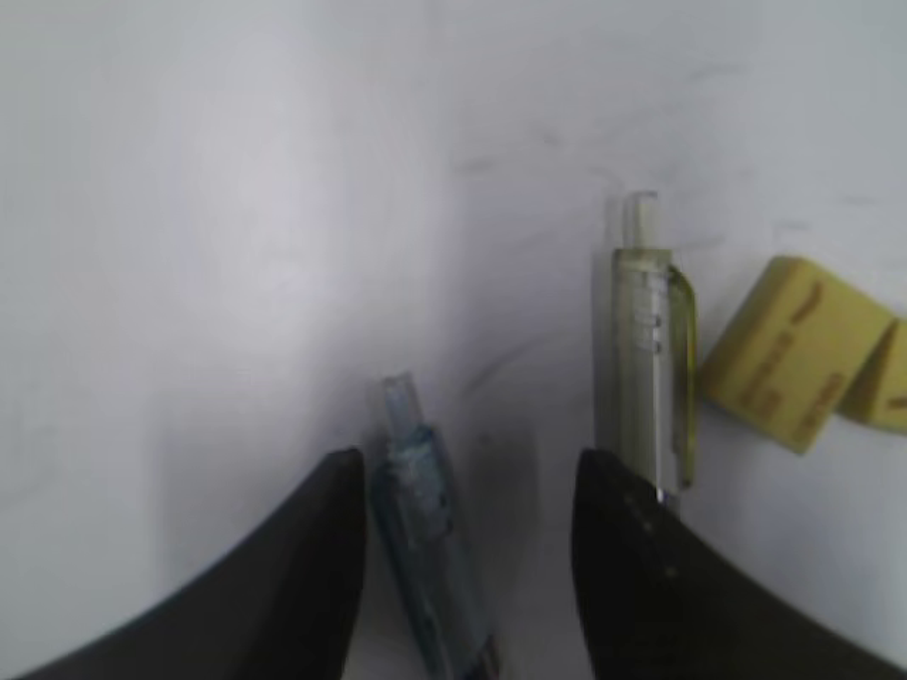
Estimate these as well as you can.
### If the picture were flipped upside down, would the blue-grey click pen at x=427, y=553 be above the beige pen at x=645, y=369?
Yes.

### When a scanner sweeps this picture from top to bottom, does it reach the blue-grey click pen at x=427, y=553 later than the beige pen at x=645, y=369?
Yes.

### Suppose the blue-grey click pen at x=427, y=553 and the beige pen at x=645, y=369 swapped spots. In the image, which side of the blue-grey click pen at x=427, y=553 would the beige pen at x=645, y=369 then be on: right or left?
Left.

